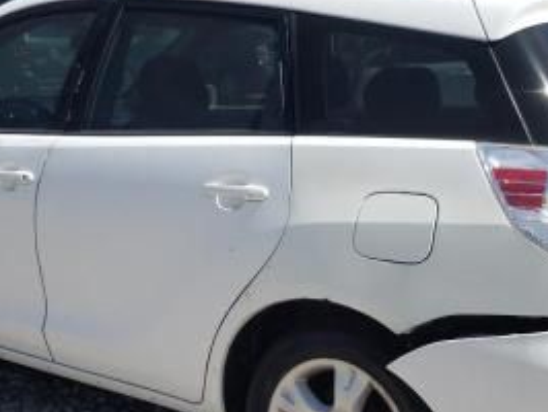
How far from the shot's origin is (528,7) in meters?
3.37

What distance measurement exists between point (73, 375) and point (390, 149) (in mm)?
1596

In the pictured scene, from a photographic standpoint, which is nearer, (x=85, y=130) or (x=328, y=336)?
(x=328, y=336)

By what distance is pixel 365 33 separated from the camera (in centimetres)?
348

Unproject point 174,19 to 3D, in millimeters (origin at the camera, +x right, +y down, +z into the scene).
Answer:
(-359, -666, 3951)

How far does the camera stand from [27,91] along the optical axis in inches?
169

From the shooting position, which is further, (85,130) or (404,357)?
(85,130)

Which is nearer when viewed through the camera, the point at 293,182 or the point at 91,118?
the point at 293,182

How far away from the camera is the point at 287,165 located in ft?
11.2

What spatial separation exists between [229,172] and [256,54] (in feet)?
1.42

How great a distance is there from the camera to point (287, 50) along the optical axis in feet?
11.8

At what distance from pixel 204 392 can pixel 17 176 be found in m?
1.11

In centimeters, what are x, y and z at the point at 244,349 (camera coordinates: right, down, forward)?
(-10, 48, 365)

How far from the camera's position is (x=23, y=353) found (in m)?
4.22

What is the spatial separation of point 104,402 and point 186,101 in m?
1.53

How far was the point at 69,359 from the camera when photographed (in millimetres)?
4048

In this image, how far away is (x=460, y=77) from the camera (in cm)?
328

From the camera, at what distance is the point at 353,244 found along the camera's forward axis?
323 centimetres

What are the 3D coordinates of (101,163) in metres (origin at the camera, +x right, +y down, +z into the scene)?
(-0.61, -0.15, 3.87)

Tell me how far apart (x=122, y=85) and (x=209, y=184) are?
26.0 inches

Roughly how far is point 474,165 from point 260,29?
0.97 meters
